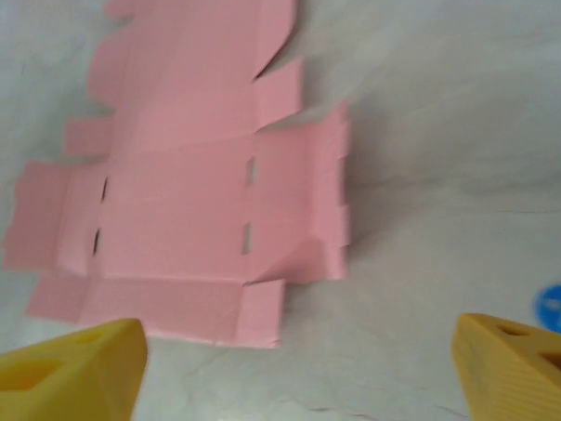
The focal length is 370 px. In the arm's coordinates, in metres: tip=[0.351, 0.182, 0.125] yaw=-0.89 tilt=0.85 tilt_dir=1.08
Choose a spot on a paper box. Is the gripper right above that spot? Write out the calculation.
Paper box: pixel (186, 198)
Spot straight below the gripper: (384, 323)
Error right in the image ≈ -0.136 m
Error up in the image ≈ 0.087 m
Image right, in the arm's axes = (cos(yaw), sin(yaw)) = (cos(-0.89), sin(-0.89)) = (0.629, -0.777)
Image up, in the arm's axes = (-sin(yaw), cos(yaw)) = (0.777, 0.629)
Move = error right × image right + error up × image up = -0.136 × (0.629, -0.777) + 0.087 × (0.777, 0.629) = (-0.018, 0.160) m
Goal = tip + move = (0.351, 0.182) + (-0.018, 0.160) = (0.333, 0.342) m
Length of the move = √((-0.018)² + 0.160²) = 0.161 m
Lined up (within 0.02 m)? 0.161 ≥ 0.02, so no
